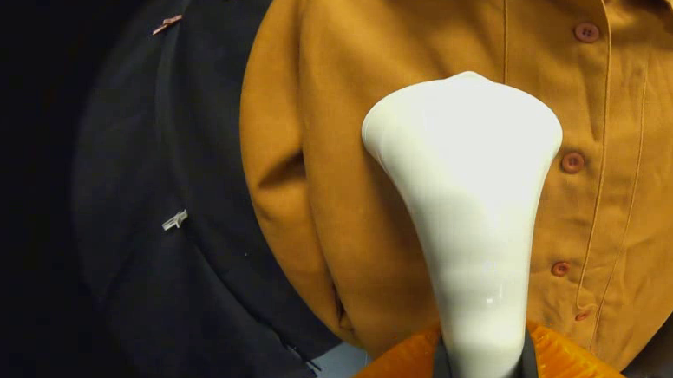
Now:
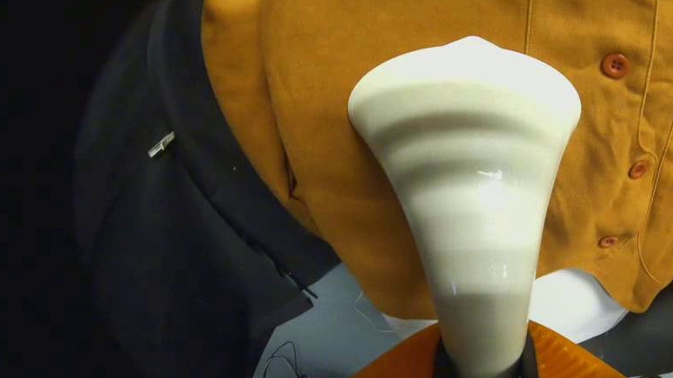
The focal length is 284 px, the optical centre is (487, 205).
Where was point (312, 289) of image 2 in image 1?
[315, 362]
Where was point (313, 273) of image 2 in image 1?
[316, 350]
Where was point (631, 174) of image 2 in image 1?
[576, 320]
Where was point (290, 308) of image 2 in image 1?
[294, 376]
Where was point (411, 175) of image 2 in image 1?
moved
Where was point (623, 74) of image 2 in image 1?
[565, 272]
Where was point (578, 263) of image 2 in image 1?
hidden
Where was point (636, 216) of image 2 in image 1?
[585, 340]
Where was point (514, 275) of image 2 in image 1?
moved
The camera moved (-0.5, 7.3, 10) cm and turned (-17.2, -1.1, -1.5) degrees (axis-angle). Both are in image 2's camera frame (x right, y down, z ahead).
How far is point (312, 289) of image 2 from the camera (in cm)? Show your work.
In image 1: (315, 362)
Lens distortion: too large to triangulate
Depth by eye ≈ 115.0 cm
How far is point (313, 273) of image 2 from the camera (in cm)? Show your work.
In image 1: (316, 350)
Lens distortion: too large to triangulate
Depth by eye ≈ 114.1 cm
